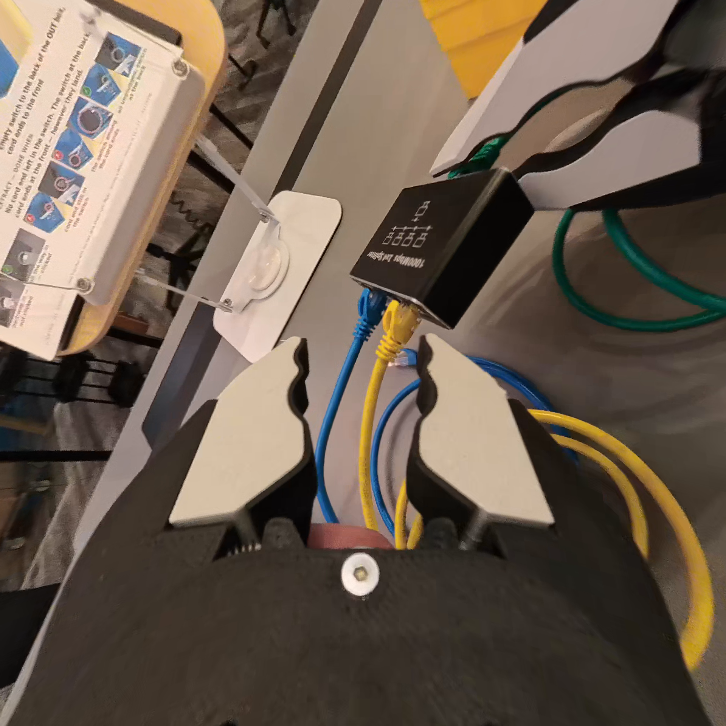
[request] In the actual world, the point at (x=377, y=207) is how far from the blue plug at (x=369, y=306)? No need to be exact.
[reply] 22 centimeters
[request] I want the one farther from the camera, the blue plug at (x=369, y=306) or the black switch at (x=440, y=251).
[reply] the blue plug
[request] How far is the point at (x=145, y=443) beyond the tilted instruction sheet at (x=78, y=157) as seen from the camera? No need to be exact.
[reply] 26 centimeters
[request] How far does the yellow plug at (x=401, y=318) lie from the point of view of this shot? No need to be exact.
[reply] 14 centimeters
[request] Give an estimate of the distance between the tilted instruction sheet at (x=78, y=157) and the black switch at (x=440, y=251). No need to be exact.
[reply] 32 centimeters
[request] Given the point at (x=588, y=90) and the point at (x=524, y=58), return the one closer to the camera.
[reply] the point at (x=524, y=58)
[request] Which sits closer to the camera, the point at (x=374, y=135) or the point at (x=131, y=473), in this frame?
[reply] the point at (x=374, y=135)
